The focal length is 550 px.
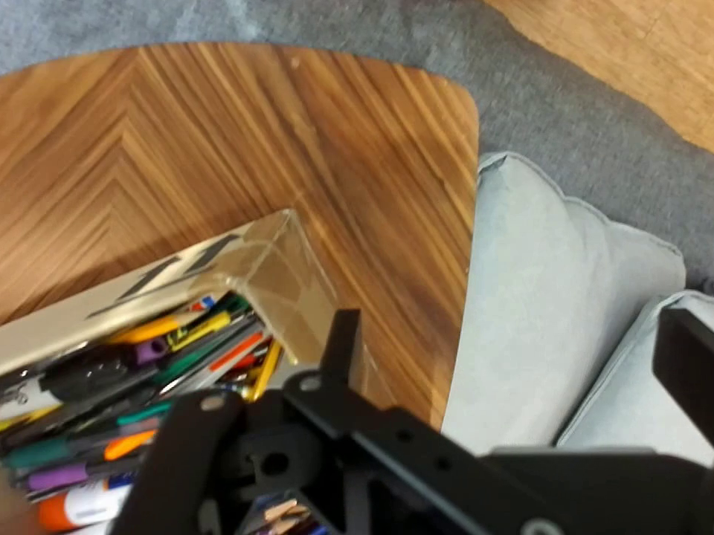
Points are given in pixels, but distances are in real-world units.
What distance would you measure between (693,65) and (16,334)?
1.428 meters

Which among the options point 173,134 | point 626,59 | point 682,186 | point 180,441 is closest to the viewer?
point 180,441

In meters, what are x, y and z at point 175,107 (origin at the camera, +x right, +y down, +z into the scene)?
(-0.093, -0.083, 0.293)

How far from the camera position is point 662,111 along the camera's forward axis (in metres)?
1.257

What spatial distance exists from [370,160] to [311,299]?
0.084 m

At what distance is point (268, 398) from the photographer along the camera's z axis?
11.9 centimetres

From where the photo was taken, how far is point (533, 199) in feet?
2.088

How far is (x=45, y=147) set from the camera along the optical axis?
303mm

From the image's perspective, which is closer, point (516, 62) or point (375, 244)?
point (375, 244)

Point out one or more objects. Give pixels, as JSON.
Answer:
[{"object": "box", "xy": [76, 316]}]

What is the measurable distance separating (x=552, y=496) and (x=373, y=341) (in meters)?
0.257

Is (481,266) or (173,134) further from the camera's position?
(481,266)

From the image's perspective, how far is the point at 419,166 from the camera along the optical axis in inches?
11.77

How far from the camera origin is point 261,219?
1.001 ft

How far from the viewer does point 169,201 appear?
0.311 meters

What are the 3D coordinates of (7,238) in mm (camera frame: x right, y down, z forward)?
(-193, -16, 323)

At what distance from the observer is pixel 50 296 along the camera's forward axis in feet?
1.098
